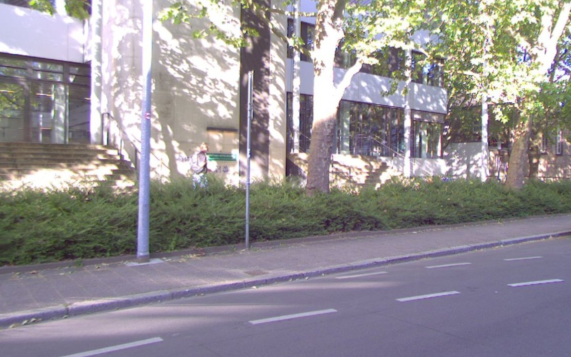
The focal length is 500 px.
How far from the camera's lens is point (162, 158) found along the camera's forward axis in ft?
55.7

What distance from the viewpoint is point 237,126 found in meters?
18.6

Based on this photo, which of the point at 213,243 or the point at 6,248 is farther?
the point at 213,243

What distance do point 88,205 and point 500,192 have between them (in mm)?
12646

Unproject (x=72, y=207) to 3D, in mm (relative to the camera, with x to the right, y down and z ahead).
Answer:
(-3619, 471, 8767)

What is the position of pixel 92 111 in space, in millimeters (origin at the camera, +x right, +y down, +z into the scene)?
(-6222, -2109, 16556)

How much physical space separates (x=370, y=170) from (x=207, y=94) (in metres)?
7.93

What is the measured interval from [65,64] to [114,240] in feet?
59.8

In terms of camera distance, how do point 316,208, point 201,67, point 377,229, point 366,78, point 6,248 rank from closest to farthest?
point 6,248 < point 316,208 < point 377,229 < point 201,67 < point 366,78

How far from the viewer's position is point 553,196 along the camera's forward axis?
1684cm

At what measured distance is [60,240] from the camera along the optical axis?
770cm

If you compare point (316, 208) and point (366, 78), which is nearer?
point (316, 208)

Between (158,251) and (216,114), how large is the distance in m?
10.2

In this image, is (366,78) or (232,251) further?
(366,78)

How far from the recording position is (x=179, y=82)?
17.2m

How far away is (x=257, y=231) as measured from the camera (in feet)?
32.0

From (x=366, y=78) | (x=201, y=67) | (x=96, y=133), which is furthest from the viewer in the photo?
(x=366, y=78)

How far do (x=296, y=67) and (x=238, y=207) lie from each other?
1263 centimetres

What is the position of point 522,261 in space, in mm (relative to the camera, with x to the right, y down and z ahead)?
(4255, 1436, 8723)

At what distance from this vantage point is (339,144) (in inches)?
1120

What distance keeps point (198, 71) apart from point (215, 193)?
8655 mm

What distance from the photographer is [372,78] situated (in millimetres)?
29644

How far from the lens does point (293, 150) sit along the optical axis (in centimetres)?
2121
